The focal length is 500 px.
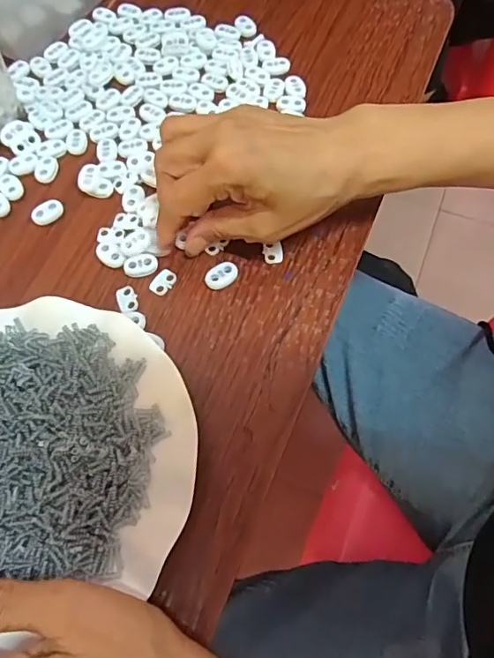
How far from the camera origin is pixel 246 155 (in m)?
0.275

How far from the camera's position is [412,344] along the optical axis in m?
0.451

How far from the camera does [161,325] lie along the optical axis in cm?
32.8

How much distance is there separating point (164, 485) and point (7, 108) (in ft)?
1.014

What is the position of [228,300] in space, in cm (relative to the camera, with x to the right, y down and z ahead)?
(-1.3, -1.9, 33.3)

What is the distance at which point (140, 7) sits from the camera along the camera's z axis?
440mm

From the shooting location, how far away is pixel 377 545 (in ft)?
1.524

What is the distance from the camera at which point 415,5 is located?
44.2cm

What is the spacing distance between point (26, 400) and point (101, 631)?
0.135 meters

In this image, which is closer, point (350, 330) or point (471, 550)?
point (471, 550)

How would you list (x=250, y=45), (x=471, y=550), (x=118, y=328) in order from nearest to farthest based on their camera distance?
1. (x=118, y=328)
2. (x=471, y=550)
3. (x=250, y=45)

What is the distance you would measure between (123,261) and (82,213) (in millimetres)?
56

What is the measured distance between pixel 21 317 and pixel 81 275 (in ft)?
0.173

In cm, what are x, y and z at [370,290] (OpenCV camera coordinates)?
(11.9, -3.7, 48.3)

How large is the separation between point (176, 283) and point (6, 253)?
0.415 feet

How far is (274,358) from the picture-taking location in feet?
1.031

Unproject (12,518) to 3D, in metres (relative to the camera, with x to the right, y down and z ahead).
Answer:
(-0.123, 0.100, 0.264)

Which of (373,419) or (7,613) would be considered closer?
(7,613)

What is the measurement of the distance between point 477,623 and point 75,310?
0.331 meters

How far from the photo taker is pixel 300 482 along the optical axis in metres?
0.757

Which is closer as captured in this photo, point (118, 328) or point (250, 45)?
point (118, 328)

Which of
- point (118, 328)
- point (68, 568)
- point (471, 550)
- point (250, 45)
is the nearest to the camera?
point (68, 568)

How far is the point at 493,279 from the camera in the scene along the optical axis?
126.4cm
